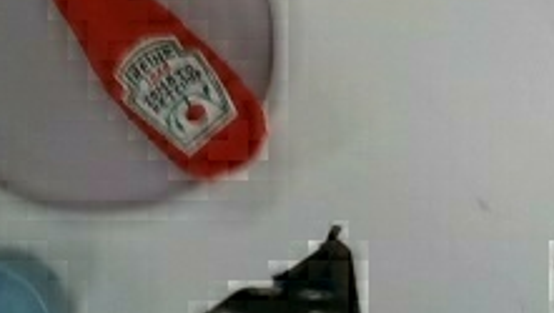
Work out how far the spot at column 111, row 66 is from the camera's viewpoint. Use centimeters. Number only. 46.5
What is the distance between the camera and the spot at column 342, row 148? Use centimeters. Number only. 53.4
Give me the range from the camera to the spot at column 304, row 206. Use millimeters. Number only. 532
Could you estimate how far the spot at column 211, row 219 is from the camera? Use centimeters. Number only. 53.7
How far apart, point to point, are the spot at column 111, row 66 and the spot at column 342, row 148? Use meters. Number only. 0.166
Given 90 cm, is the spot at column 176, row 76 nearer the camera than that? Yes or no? yes
